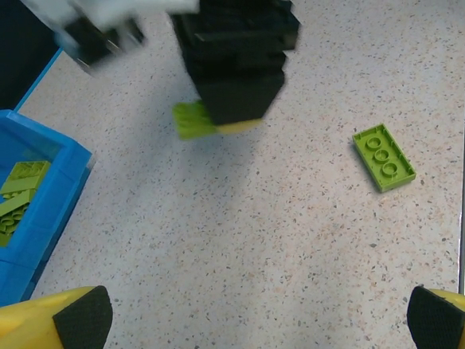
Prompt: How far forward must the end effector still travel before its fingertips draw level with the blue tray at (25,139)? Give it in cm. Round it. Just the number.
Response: 29

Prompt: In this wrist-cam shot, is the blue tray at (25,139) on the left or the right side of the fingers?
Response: left

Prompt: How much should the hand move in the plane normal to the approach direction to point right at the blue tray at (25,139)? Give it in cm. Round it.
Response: 29 left / 4 down

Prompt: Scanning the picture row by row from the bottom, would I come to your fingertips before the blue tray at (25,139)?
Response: yes

